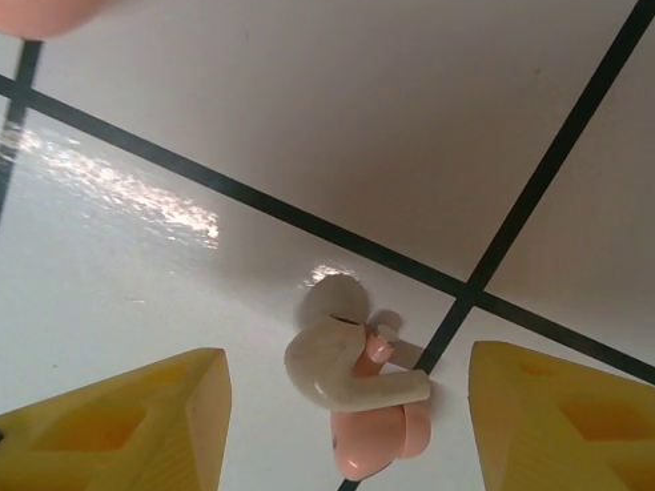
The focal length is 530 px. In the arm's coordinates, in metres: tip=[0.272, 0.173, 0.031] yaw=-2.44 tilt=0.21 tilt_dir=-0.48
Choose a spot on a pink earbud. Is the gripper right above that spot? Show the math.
Pink earbud: at (376, 438)
Where the gripper would land: (352, 319)
Offset right in the image ~ 0.005 m
Offset up in the image ~ -0.024 m
Image right, in the arm's axes = (cos(yaw), sin(yaw)) = (cos(-2.44), sin(-2.44)) = (-0.764, -0.645)
Image up, in the arm's axes = (-sin(yaw), cos(yaw)) = (0.645, -0.764)
Move = offset right * image right + offset up * image up = 0.005 * (-0.764, -0.645) + (-0.024) * (0.645, -0.764) = (-0.019, 0.015) m
New position = tip + move = (0.272, 0.173) + (-0.019, 0.015) = (0.253, 0.188) m
Distance to move = sqrt((-0.019)**2 + 0.015**2) = 0.024 m
Lined up (within 0.02 m)? 0.024 >= 0.02, so no
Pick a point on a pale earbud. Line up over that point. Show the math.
Pale earbud: at (322, 355)
Where the gripper would land: (352, 319)
Offset right in the image ~ -0.006 m
Offset up in the image ~ -0.007 m
Image right, in the arm's axes = (cos(yaw), sin(yaw)) = (cos(-2.44), sin(-2.44)) = (-0.764, -0.645)
Image up, in the arm's axes = (-sin(yaw), cos(yaw)) = (0.645, -0.764)
Move = offset right * image right + offset up * image up = -0.006 * (-0.764, -0.645) + (-0.007) * (0.645, -0.764) = (0.000, 0.009) m
New position = tip + move = (0.272, 0.173) + (0.000, 0.009) = (0.272, 0.182) m
Distance to move = sqrt(0.000**2 + 0.009**2) = 0.009 m
Lined up before the move (within 0.02 m)? 0.009 < 0.02, so yes
